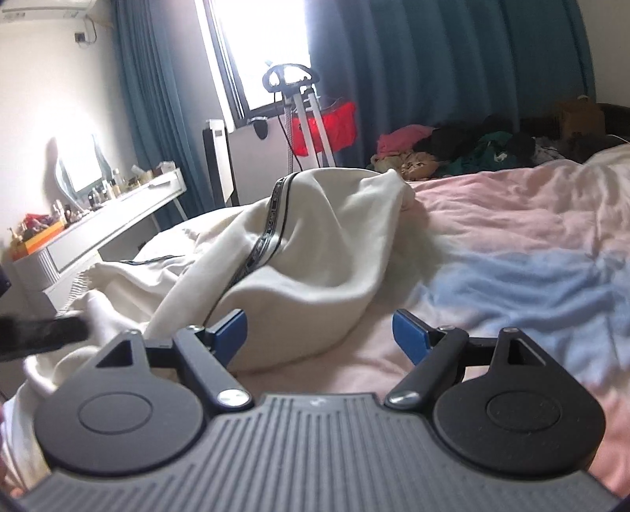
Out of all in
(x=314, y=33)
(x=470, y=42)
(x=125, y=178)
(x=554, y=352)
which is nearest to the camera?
(x=554, y=352)

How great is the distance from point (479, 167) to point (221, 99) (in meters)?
1.594

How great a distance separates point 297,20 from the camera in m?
1.309

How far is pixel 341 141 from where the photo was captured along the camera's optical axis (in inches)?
46.25

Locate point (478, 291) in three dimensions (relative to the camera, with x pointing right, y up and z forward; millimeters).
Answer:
(175, -47, 287)

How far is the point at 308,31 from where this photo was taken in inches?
47.66

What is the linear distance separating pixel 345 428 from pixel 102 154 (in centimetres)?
227.1

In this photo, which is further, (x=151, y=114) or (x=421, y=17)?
(x=151, y=114)

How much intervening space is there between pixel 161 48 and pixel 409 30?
160.8 centimetres

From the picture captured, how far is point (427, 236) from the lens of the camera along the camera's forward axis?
408 millimetres

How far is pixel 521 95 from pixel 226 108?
1776mm

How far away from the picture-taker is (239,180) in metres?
1.886

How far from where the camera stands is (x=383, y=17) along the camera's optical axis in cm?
107.8

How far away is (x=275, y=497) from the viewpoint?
0.032m

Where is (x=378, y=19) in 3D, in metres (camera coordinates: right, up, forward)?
(0.287, 1.122, 1.089)

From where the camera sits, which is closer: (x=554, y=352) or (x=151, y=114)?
(x=554, y=352)

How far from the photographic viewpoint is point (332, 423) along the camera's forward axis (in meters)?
0.049

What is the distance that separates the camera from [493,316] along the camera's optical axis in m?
0.247

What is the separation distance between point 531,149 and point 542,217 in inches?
34.09

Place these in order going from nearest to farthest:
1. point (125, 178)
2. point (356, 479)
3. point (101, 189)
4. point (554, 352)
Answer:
point (356, 479)
point (554, 352)
point (101, 189)
point (125, 178)

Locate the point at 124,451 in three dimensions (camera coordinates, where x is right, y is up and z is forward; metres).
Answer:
(-0.035, -0.036, 0.034)

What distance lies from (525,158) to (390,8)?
950mm
